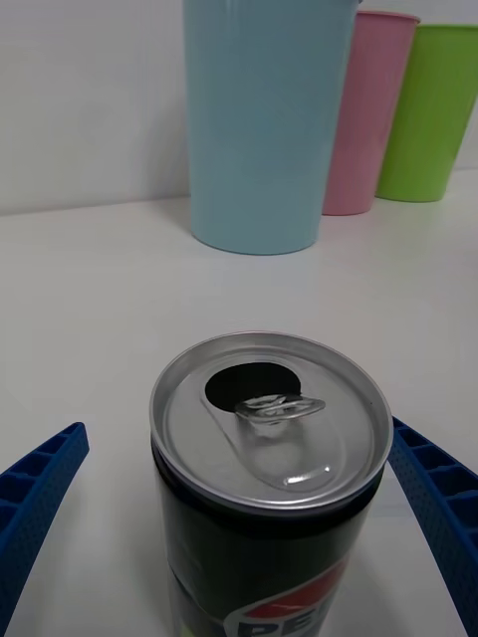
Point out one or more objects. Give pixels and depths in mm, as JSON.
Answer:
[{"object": "can", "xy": [268, 478], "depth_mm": 74}]

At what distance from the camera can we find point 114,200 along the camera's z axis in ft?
1.79

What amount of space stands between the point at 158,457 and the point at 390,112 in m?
0.55

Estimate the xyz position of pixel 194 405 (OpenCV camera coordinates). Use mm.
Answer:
(-10, 19, 89)

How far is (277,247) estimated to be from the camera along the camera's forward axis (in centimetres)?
41.0

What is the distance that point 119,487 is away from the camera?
18.1 centimetres

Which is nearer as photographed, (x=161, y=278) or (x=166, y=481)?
(x=166, y=481)

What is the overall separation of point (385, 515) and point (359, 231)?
38.6 cm

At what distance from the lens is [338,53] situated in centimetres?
33.3

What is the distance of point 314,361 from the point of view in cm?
10.3

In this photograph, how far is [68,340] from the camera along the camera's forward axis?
0.28 metres

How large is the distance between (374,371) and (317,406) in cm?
18.3

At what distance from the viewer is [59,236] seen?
0.44 metres

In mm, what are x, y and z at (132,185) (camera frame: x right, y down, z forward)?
(-147, -190, 548)

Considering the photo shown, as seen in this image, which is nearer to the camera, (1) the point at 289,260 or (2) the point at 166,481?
(2) the point at 166,481

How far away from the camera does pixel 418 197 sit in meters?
0.60

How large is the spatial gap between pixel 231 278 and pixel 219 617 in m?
0.30

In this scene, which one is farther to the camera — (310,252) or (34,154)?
(34,154)
